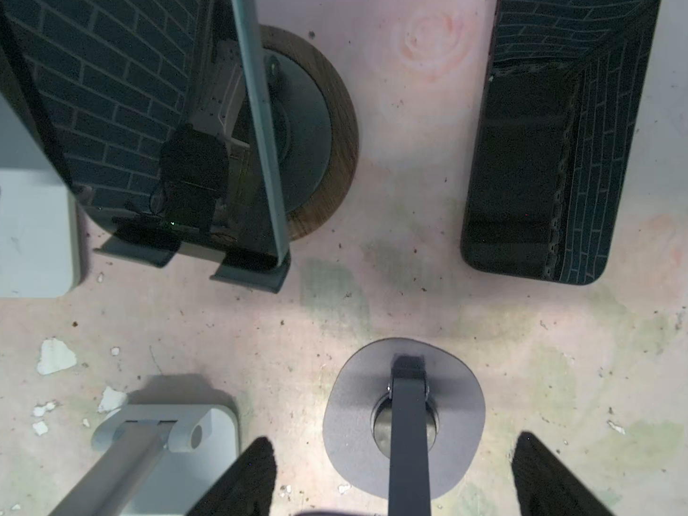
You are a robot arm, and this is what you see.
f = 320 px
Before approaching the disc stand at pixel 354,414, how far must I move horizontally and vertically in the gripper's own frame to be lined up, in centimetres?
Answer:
Left 1.7 cm / down 5.5 cm.
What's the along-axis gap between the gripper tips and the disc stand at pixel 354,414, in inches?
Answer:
Approx. 2.2 in.
